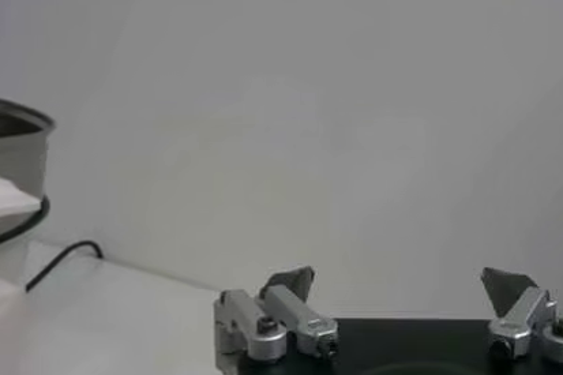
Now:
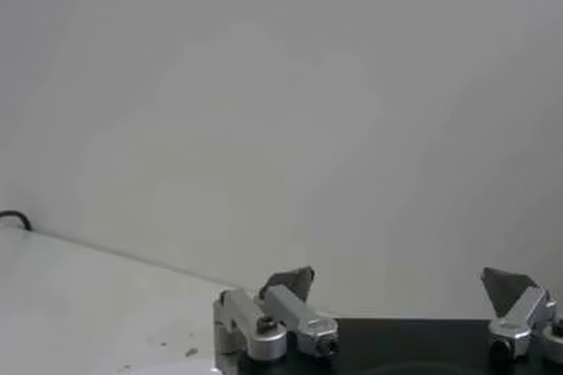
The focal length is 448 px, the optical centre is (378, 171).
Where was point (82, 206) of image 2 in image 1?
[150, 235]
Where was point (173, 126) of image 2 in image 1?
[238, 155]
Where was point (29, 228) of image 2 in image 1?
[101, 257]
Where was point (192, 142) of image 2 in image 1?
[257, 171]
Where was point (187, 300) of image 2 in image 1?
hidden
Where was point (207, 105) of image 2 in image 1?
[271, 134]
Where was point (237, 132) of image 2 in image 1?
[301, 161]
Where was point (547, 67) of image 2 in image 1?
out of view
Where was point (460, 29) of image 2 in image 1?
[529, 51]
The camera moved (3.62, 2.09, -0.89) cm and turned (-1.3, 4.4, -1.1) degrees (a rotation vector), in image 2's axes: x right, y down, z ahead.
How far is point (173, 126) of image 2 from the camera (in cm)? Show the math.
Same point in image 1: (238, 155)
Lens distortion: small
Corrected for the turn = (238, 155) rotated by (1.3, -4.4, 1.1) degrees = (199, 141)
Disparity in x = 199 − 173 = 26 px
Pixels from centre = 199 − 378 = -179 px
Depth = (focal length × move right − pixels from centre × move ahead) ÷ disparity = (448 × 3.62 − (-179) × (-0.89)) ÷ 26 = (1621.76 − 159.31) ÷ 26 = 1462.45 ÷ 26 = 56.2 cm
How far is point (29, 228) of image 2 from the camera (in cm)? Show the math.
Same point in image 1: (101, 257)
Lens distortion: small
Corrected for the turn = (101, 257) rotated by (1.3, -4.4, 1.1) degrees = (51, 245)
Disparity in x = 51 − 29 = 22 px
Pixels from centre = 51 − 378 = -327 px
Depth = (focal length × move right − pixels from centre × move ahead) ÷ disparity = (448 × 3.62 − (-327) × (-0.89)) ÷ 22 = (1621.76 − 291.03) ÷ 22 = 1330.73 ÷ 22 = 60.5 cm
